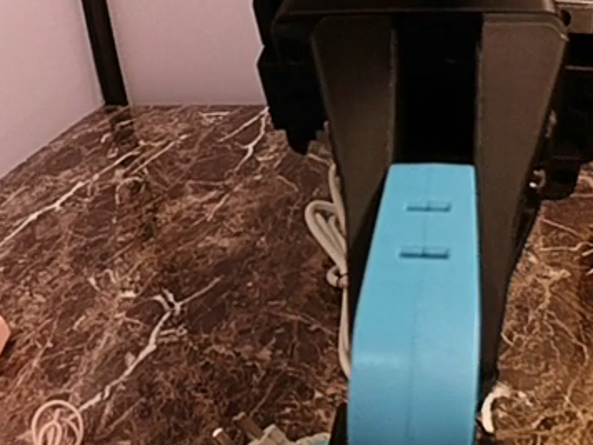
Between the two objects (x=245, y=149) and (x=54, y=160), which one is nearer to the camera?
(x=245, y=149)

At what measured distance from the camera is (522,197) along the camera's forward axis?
0.341 feet

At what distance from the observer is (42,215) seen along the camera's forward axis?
0.579 metres

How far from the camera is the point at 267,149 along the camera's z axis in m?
0.642

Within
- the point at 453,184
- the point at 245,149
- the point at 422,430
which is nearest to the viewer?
the point at 422,430

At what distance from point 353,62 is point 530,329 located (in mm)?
291

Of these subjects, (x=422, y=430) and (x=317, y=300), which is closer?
(x=422, y=430)

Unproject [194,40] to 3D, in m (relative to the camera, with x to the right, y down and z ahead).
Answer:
(-0.161, -0.274, 0.839)

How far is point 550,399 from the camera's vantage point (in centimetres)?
30.2

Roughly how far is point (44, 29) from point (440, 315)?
33.56 inches

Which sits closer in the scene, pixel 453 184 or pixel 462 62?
pixel 453 184

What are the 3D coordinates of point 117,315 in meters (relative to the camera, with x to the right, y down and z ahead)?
(-0.139, 0.073, 0.427)

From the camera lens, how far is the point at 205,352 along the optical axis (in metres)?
0.382

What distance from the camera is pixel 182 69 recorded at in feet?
2.878

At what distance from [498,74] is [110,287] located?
0.410 meters

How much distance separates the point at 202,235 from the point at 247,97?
1.341 feet

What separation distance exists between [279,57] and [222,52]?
728 millimetres

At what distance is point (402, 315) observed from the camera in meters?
0.074

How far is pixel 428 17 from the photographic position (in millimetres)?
122

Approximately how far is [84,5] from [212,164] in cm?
43.1

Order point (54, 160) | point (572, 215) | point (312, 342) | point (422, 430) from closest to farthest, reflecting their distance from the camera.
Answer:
point (422, 430) < point (312, 342) < point (572, 215) < point (54, 160)

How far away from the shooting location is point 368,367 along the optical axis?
0.235ft

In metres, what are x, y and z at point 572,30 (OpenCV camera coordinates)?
(0.070, -0.049, 0.129)
